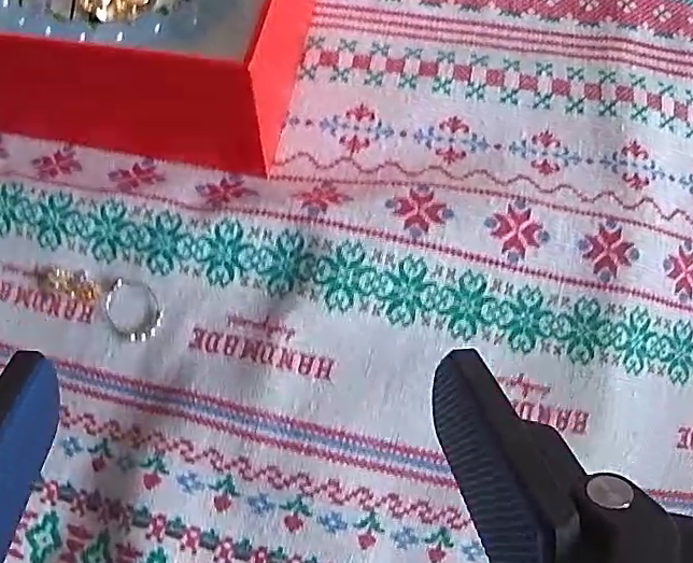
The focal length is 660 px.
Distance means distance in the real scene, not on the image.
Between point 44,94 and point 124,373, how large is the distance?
0.09m

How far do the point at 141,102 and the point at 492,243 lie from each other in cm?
10.7

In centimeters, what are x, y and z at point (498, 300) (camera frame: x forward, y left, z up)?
(18.6, -4.4, -0.6)

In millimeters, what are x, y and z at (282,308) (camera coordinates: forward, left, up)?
(183, 18, -8)

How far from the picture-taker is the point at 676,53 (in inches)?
8.34

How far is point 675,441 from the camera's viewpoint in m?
0.17

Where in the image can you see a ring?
[133,307]

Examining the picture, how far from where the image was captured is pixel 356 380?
0.18 metres

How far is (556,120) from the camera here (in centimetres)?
20.8

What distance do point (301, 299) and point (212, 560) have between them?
0.07m

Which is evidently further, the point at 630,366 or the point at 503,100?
the point at 503,100

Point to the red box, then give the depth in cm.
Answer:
[56,84], 17.0 cm

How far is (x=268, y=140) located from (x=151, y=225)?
43 millimetres

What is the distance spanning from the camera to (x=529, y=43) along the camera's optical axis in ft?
0.72

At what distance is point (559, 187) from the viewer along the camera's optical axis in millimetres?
197

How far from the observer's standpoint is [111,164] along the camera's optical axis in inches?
7.96

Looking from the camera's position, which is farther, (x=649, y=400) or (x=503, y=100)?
(x=503, y=100)

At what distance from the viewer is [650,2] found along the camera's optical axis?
0.22 meters

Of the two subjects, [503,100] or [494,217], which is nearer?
[494,217]
